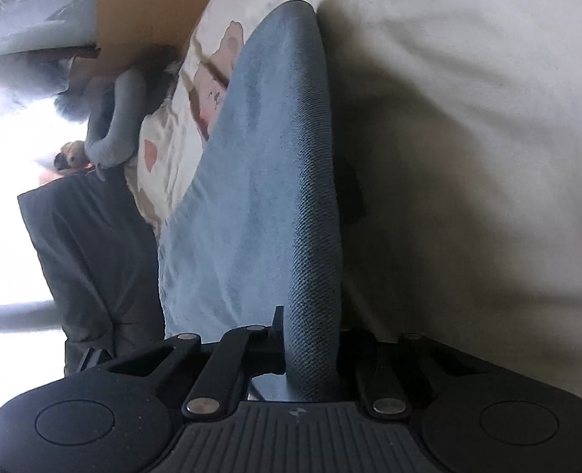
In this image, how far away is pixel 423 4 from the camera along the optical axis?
0.101m

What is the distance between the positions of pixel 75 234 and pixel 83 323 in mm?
267

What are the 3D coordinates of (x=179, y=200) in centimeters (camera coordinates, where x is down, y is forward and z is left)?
(-7.0, 57.5, 21.4)

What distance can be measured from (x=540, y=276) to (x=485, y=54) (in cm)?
8.1

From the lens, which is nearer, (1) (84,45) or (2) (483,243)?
(2) (483,243)

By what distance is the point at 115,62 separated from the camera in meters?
0.611

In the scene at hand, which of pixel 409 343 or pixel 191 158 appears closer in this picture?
pixel 409 343

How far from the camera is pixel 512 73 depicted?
0.076 m

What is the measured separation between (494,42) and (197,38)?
0.486 metres

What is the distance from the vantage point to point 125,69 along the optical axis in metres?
0.650

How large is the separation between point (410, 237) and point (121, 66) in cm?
82.5

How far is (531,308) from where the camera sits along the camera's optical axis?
0.081 meters

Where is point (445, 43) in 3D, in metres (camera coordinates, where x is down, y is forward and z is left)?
(-0.078, 0.098, -0.061)

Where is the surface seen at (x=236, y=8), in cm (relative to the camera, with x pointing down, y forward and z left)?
(-26.5, 29.2, 6.6)

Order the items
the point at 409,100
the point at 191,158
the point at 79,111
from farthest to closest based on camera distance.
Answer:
1. the point at 79,111
2. the point at 191,158
3. the point at 409,100

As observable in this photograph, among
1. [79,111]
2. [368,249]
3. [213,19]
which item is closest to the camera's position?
[368,249]

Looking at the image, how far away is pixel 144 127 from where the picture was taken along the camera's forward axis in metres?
0.621

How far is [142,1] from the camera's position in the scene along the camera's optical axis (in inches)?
16.52

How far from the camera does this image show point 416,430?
47 mm

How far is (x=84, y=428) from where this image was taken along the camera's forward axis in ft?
0.138

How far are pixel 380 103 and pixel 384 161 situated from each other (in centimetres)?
2.9

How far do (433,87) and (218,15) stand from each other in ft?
1.220
